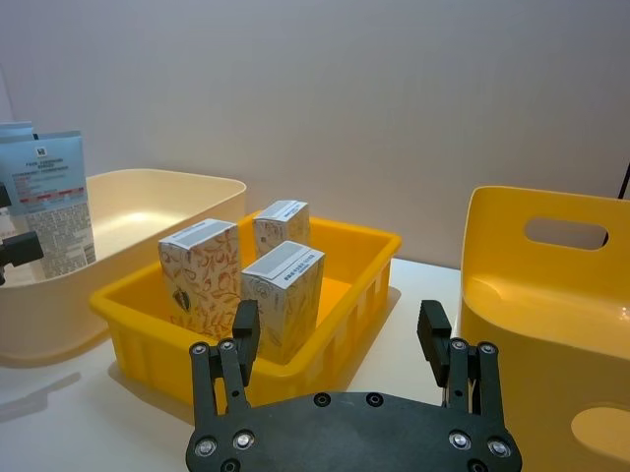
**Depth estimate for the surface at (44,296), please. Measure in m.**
0.297

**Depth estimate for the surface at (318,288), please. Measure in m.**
0.301

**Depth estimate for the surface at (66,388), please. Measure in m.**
0.298

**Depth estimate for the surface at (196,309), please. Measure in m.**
0.315

